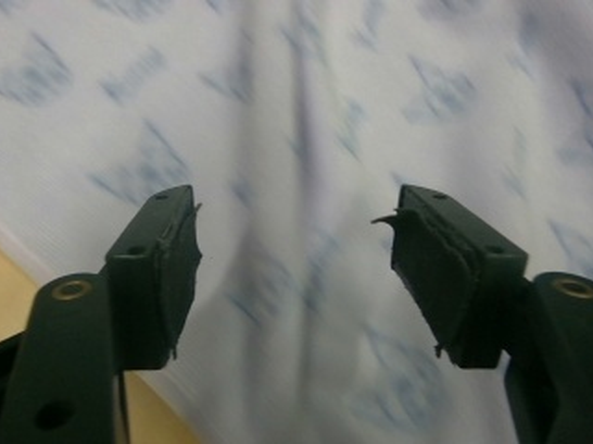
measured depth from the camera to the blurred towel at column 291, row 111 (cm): 17
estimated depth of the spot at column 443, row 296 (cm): 9
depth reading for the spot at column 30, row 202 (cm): 14
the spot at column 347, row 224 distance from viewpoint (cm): 16
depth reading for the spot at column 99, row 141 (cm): 16
